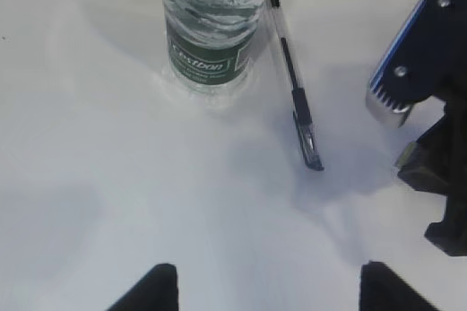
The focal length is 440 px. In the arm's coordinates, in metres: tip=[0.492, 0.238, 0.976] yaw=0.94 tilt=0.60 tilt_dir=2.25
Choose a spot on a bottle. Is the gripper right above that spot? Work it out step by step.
Bottle: pixel (212, 12)
Spot straight below the gripper: (218, 280)
Gap right in the image ≈ -0.013 m
Gap up in the image ≈ 0.144 m
Image right, in the arm's axes = (cos(yaw), sin(yaw)) = (cos(0.94), sin(0.94)) = (0.590, 0.808)
Image up, in the arm's axes = (-sin(yaw), cos(yaw)) = (-0.808, 0.590)
Move = gap right × image right + gap up × image up = -0.013 × (0.590, 0.808) + 0.144 × (-0.808, 0.590) = (-0.124, 0.074) m
New position = tip + move = (0.492, 0.238) + (-0.124, 0.074) = (0.368, 0.312) m
Distance to move = √((-0.124)² + 0.074²) = 0.144 m
Lined up (within 0.02 m)? 0.144 ≥ 0.02, so no
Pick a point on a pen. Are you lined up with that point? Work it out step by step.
Pen: pixel (302, 116)
Spot straight below the gripper: (218, 280)
Gap right in the image ≈ 0.063 m
Gap up in the image ≈ 0.125 m
Image right, in the arm's axes = (cos(yaw), sin(yaw)) = (cos(0.94), sin(0.94)) = (0.590, 0.808)
Image up, in the arm's axes = (-sin(yaw), cos(yaw)) = (-0.808, 0.590)
Move = gap right × image right + gap up × image up = 0.063 × (0.590, 0.808) + 0.125 × (-0.808, 0.590) = (-0.064, 0.125) m
New position = tip + move = (0.492, 0.238) + (-0.064, 0.125) = (0.428, 0.363) m
Distance to move = √((-0.064)² + 0.125²) = 0.140 m
Lined up (within 0.02 m)? 0.140 ≥ 0.02, so no
